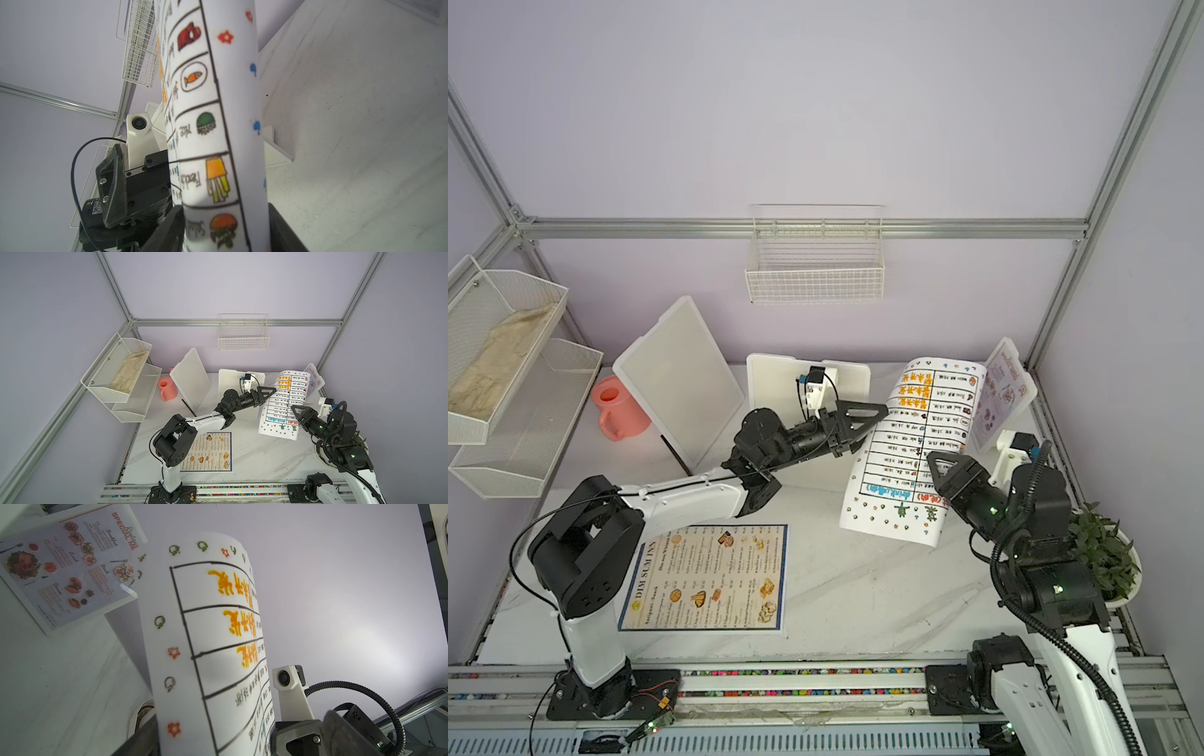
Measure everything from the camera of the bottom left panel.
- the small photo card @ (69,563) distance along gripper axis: 26 centimeters
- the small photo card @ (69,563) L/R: left
